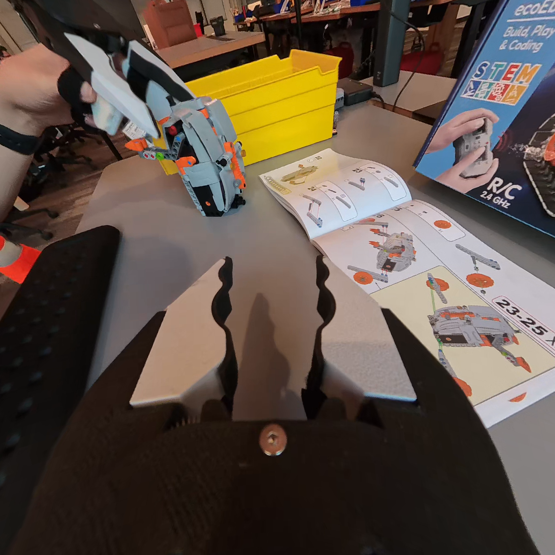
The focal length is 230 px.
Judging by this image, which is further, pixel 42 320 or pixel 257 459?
pixel 42 320

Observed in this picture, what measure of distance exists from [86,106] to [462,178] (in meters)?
0.374

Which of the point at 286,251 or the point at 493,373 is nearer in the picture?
the point at 493,373

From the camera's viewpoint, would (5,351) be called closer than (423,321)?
No

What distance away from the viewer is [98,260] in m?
0.273

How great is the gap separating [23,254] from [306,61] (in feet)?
4.061

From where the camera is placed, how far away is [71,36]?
20.2 centimetres

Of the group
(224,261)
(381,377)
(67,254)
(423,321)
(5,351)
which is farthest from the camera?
(67,254)

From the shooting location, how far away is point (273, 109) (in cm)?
34.3

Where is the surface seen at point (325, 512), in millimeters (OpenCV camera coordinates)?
(8, 41, 41)

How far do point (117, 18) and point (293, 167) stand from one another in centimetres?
676.2

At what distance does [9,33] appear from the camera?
159.38 inches

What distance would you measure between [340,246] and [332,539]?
7.99 inches

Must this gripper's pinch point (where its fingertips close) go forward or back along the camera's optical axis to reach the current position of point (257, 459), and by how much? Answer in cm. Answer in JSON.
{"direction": "back", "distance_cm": 10.6}

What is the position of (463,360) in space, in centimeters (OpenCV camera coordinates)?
(11.9, 5.3, 14.9)

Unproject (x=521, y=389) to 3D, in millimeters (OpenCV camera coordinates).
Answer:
(140, 64, 134)

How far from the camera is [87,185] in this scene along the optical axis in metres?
2.496

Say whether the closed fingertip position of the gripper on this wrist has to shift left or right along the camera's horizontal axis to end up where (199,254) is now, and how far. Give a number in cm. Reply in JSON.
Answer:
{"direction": "left", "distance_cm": 8.9}

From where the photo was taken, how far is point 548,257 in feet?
0.603

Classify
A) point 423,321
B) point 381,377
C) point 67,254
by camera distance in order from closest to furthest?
point 381,377 < point 423,321 < point 67,254

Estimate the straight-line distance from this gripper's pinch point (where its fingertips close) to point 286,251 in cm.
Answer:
9.5

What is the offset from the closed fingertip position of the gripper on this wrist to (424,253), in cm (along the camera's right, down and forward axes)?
(12.9, -0.7, 4.9)

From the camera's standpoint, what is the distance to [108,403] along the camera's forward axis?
0.199ft

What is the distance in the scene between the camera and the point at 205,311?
3.57 inches

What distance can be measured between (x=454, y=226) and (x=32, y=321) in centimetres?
40.4

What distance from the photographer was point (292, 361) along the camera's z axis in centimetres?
17.0

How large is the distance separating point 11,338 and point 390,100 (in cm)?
67.2
